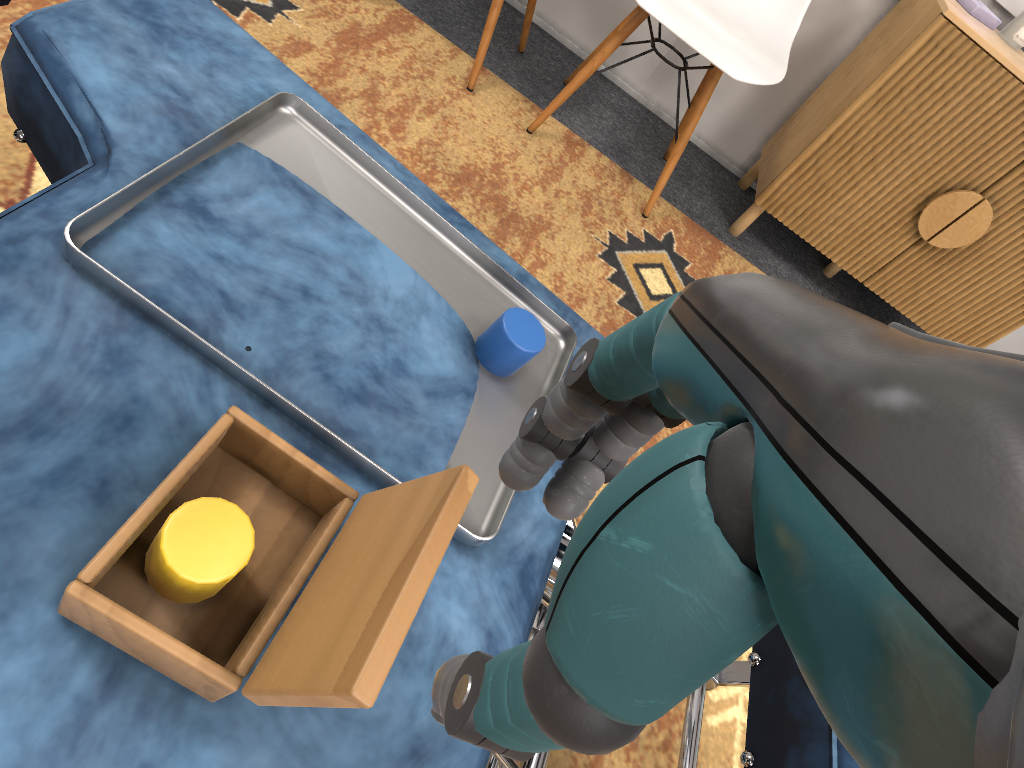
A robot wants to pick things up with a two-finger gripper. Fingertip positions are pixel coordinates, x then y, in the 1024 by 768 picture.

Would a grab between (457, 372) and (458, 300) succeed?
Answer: No

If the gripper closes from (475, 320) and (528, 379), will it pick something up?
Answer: Yes

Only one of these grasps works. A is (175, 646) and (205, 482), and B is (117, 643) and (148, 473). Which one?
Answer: A

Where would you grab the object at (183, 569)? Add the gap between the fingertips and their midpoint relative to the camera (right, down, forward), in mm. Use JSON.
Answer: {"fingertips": [[167, 498], [219, 623]], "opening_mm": 65, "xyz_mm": [-151, 83, 314]}

